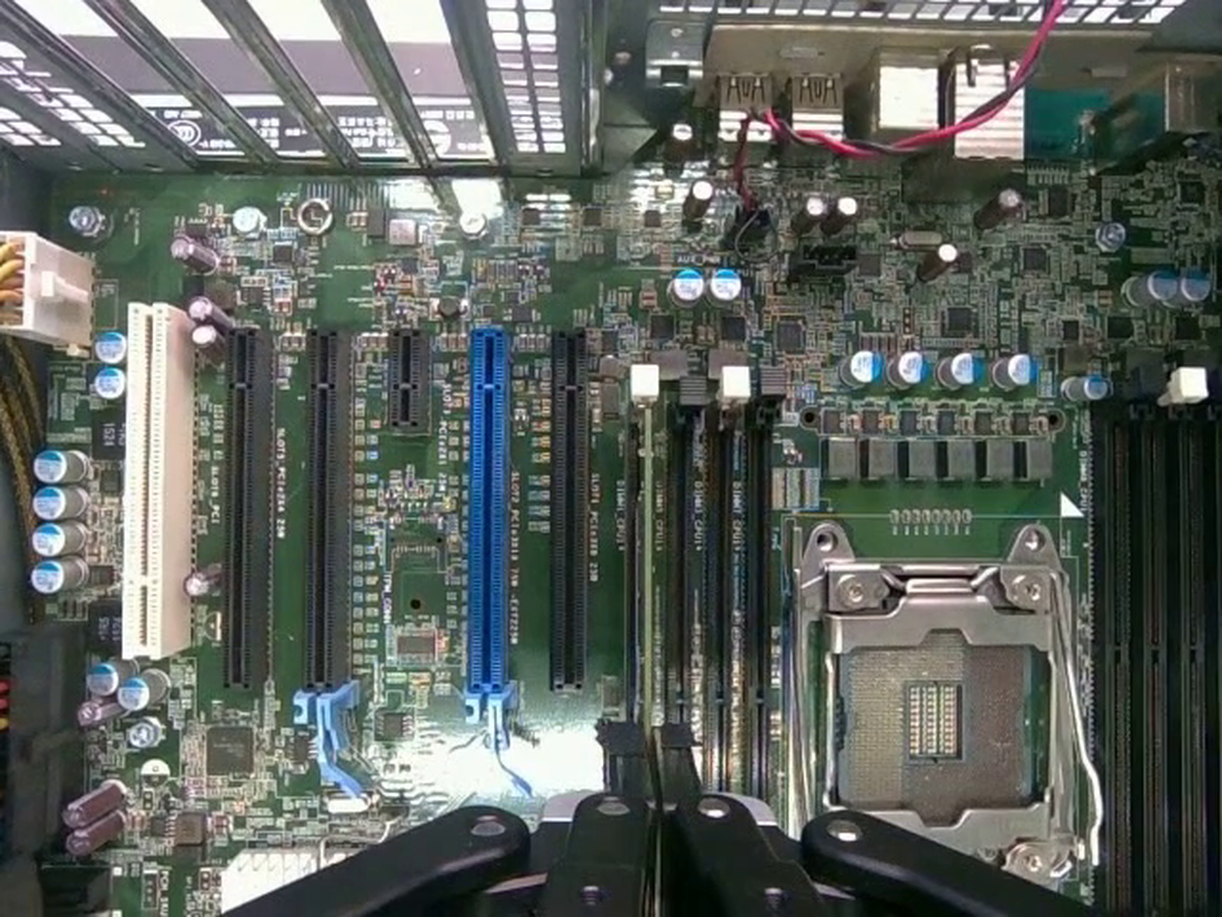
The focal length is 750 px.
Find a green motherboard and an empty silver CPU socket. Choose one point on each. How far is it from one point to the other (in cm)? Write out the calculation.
Green motherboard: at (411, 612), depth ≈ 19.4 cm
Empty silver CPU socket: at (936, 717), depth ≈ 19.4 cm
Difference across the image ≈ 13.9 cm
Depth difference = 19.4 - 19.4 = 0.0 cm
Distance = sqrt(difference across the image^2 + depth difference^2) = sqrt(13.9^2 + 0.0^2) = 13.9 cm
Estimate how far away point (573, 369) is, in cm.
18.9
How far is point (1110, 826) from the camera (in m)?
0.195
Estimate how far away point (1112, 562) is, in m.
0.198
